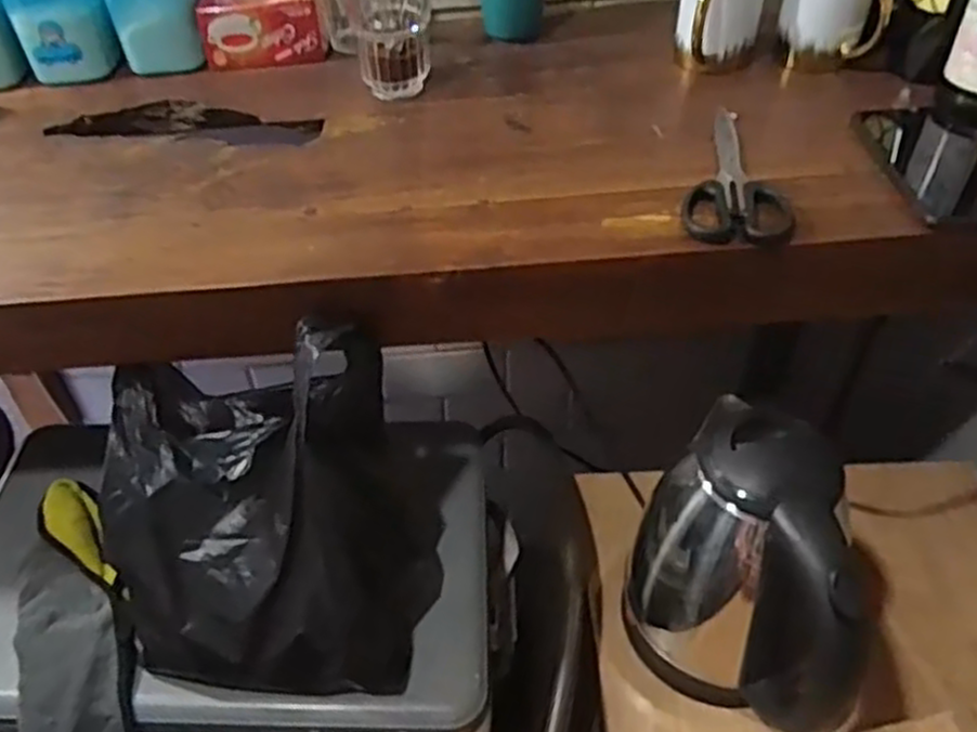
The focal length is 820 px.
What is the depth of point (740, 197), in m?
0.62
